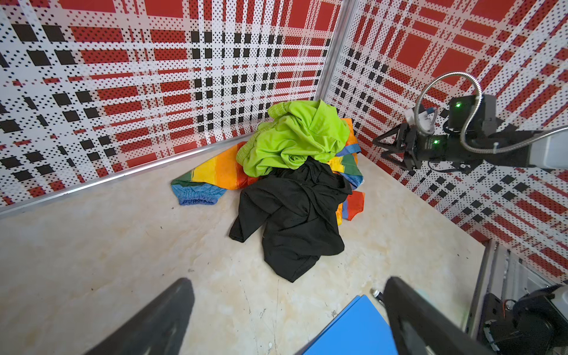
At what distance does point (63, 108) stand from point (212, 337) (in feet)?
1.573

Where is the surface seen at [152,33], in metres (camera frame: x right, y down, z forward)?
(-0.267, -0.265, 0.397)

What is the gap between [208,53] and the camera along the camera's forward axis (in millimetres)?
492

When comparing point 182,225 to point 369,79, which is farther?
point 369,79

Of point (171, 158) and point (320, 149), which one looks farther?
point (171, 158)

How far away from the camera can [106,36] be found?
1.172 ft

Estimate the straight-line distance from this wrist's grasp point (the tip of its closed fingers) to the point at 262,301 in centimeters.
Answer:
32.3

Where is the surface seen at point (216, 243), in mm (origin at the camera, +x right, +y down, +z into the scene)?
(-148, 134, 419)

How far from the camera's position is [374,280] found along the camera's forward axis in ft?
1.454

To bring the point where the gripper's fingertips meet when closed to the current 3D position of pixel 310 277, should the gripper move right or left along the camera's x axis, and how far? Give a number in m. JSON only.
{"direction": "right", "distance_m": 0.052}

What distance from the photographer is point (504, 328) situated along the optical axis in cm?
39.0

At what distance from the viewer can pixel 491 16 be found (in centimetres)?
45.5

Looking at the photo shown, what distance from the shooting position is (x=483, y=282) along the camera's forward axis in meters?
0.494

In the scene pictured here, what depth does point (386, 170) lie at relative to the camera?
0.763 meters

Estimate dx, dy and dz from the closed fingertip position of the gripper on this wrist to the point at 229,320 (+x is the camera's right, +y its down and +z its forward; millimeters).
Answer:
(-96, 179, 244)

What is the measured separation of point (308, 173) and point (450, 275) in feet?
1.403

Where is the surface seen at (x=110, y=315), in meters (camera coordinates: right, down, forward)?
(-0.275, 0.205, 0.311)

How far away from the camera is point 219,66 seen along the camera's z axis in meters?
0.530

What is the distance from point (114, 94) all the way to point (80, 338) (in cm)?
40.7

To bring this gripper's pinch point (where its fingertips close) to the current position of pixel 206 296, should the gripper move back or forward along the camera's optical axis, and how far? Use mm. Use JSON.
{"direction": "forward", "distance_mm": 260}

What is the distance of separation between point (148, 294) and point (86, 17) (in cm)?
44.4

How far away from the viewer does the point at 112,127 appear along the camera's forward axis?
453 millimetres

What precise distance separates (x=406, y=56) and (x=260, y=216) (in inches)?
24.17

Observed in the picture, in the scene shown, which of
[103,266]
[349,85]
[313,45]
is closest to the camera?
[103,266]

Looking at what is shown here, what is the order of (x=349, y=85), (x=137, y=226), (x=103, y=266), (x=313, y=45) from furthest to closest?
(x=349, y=85)
(x=313, y=45)
(x=137, y=226)
(x=103, y=266)

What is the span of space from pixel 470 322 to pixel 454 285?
0.237 ft

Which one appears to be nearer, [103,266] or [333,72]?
[103,266]
